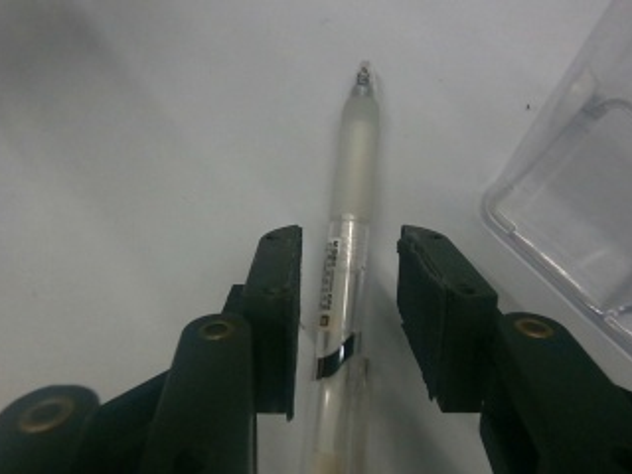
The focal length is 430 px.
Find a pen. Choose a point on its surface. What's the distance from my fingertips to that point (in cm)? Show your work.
Where the fingertips would meet: at (347, 261), depth ≈ 11.2 cm
Pen: at (340, 364), depth ≈ 10.6 cm
Ahead = object depth - fingertip depth = 10.6 - 11.2 = -0.6 cm
Right of the fingertips ≈ -0.2 cm
Down from the fingertips ≈ 2.5 cm
Total distance = √(ahead² + right² + down²) = √((-0.6)² + (-0.2)² + 2.5²) = 2.6 cm
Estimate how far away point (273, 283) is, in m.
0.075
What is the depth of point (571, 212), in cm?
12.0
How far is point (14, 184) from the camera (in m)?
0.145
